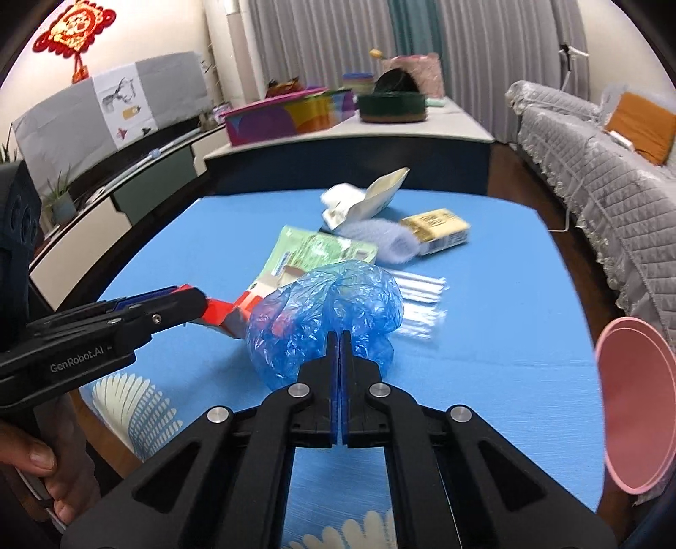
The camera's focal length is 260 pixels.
Query: I'm trying to figure out if the straws @ (418,292) or the spot at (502,378) is closer to the camera. Which? Tell me briefly.
Result: The spot at (502,378), by the look of it.
Query: Could you check if the spot at (395,68) is closer to the camera than 40 cm?
Result: Nope.
Query: How far from the camera would you say the spot at (309,68) is? Tell me briefly.
Result: That's 169.0 cm.
